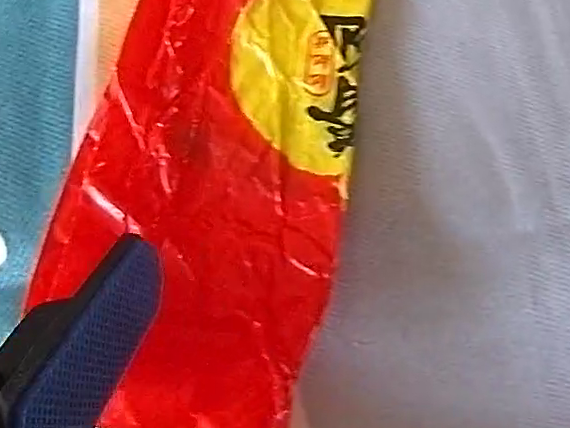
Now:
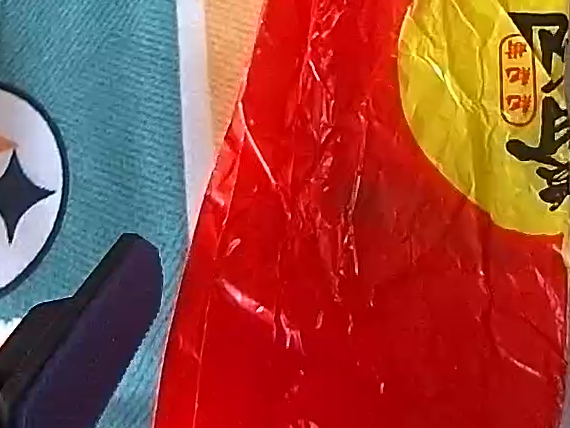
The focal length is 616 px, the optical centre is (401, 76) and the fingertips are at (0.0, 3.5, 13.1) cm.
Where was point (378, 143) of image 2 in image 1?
[211, 103]
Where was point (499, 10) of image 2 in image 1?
[312, 13]
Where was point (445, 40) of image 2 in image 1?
[268, 32]
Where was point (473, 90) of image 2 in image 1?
[285, 69]
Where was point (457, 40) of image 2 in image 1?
[277, 33]
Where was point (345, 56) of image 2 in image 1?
[194, 40]
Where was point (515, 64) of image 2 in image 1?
[319, 52]
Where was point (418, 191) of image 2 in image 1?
[237, 138]
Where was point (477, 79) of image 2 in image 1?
[289, 61]
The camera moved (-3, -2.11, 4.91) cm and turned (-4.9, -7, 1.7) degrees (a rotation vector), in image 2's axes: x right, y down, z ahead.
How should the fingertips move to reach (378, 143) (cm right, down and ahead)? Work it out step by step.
In image 1: (211, 103)
Lens distortion: small
Without the rotation = (211, 103) rotated by (4.9, 7, -1.7) degrees = (291, 55)
Disparity in y = 55 - 143 = -88 px
Pixels from centre = 55 - 76 = -21 px
Depth = (focal length × move down - pixels from centre × move ahead) / disparity = (616 × (-2.11) - (-21) × 4.91) / (-88) = (-1299.76 - (-103.11)) / (-88) = -1196.65 / (-88) = 13.6 cm
Right of the camera = (x - centre x) × depth / focal length = (378 - 401) × 13.6 / 616 = -0.5 cm
Down from the camera = (y - centre y) × depth / focal length = (143 - 76) × 13.6 / 616 = 1.5 cm
From the fingertips = (right, down, depth) - fingertips = (-0.5, 1.5, 13.6) - (0.0, 3.5, 13.1) = (-0.5, -2.0, 0.5) cm
Between the fingers? maybe
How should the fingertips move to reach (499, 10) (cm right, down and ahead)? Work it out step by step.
In image 1: (312, 13)
Lens distortion: small
Without the rotation = (312, 13) rotated by (4.9, 7, -1.7) degrees = (385, -38)
Disparity in x = 385 - 499 = -114 px
Pixels from centre = 385 - 401 = -16 px
Depth = (focal length × move right - pixels from centre × move ahead) / disparity = (616 × (-3) - (-16) × 4.91) / (-114) = (-1848 - (-78.56)) / (-114) = -1769.44 / (-114) = 15.5 cm
Right of the camera = (x - centre x) × depth / focal length = (499 - 401) × 15.5 / 616 = 2.5 cm
Down from the camera = (y - centre y) × depth / focal length = (10 - 76) × 15.5 / 616 = -1.7 cm
From the fingertips = (right, down, depth) - fingertips = (2.5, -1.7, 15.5) - (0.0, 3.5, 13.1) = (2.5, -5.2, 2.4) cm
Between the fingers? no
